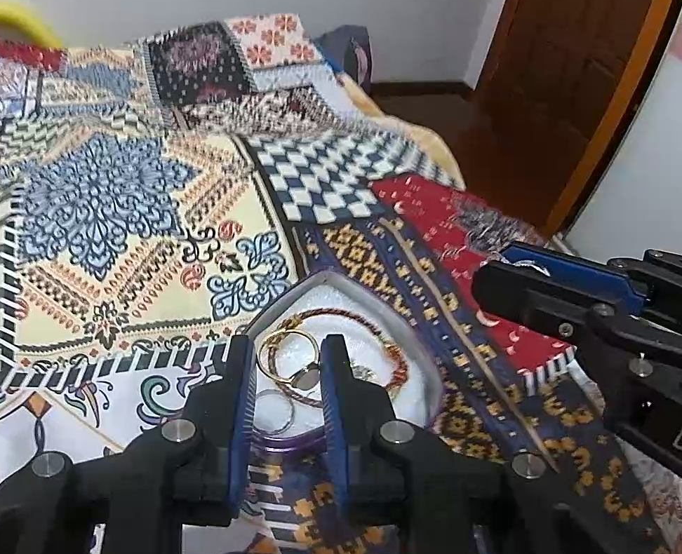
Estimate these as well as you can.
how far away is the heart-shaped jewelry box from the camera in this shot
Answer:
about 0.207 m
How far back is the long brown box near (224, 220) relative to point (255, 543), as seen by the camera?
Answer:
no long brown box in this image
